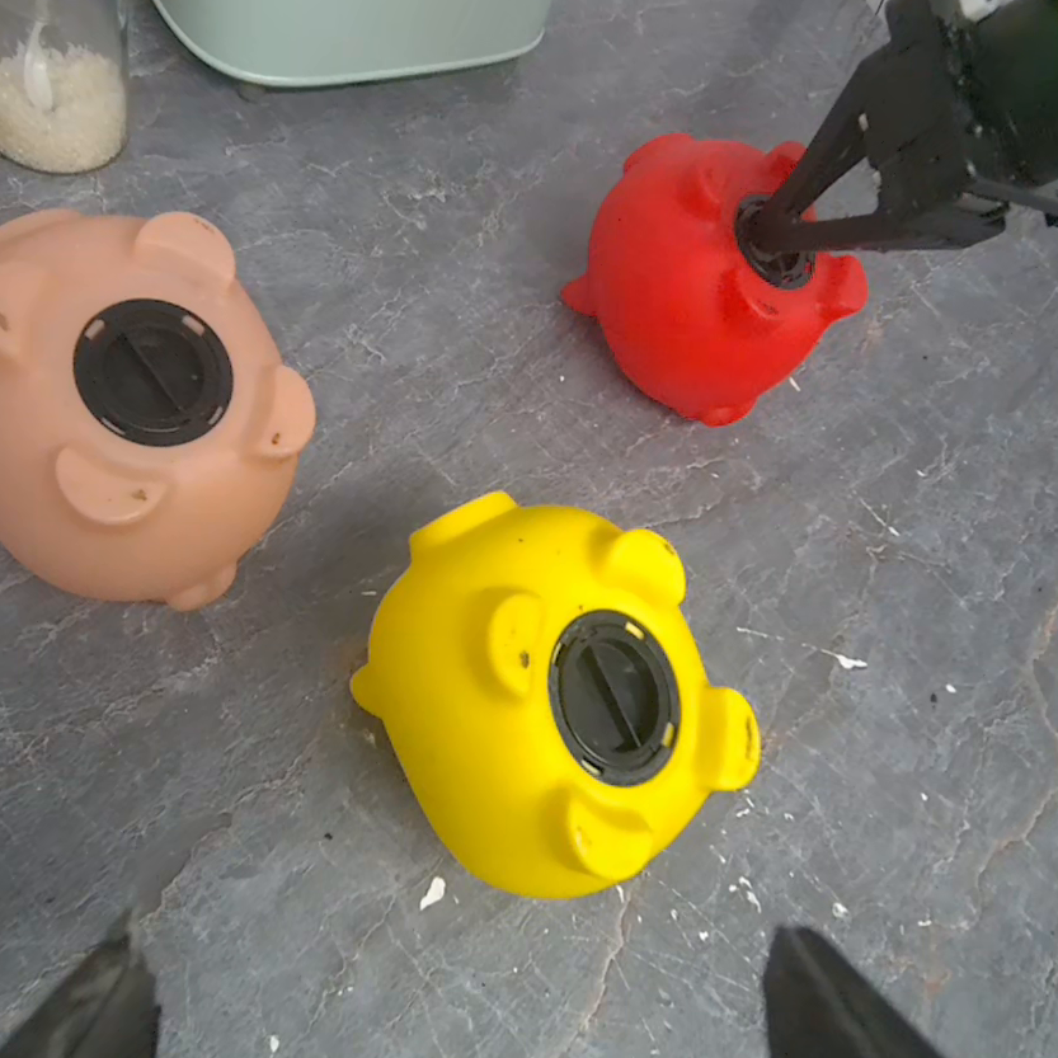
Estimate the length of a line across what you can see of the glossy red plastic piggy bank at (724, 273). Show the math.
Actual size ~ 11.4 cm
Edges: (627, 162), (802, 361)
Apparent size = sqrt((802 - 627)**2 + (361 - 162)**2) = 265 px
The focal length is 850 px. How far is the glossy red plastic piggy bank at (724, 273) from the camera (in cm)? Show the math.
Distance from the camera = focal length * actual size / apparent size = 850 * 11.4 / 265 = 36.6 cm
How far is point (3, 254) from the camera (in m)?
0.245
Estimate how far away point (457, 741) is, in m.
0.237
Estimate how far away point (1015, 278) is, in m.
0.591
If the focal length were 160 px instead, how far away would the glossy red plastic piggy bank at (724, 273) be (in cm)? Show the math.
Distance from the camera = focal length * actual size / apparent size = 160 * 11.4 / 265 = 6.9 cm
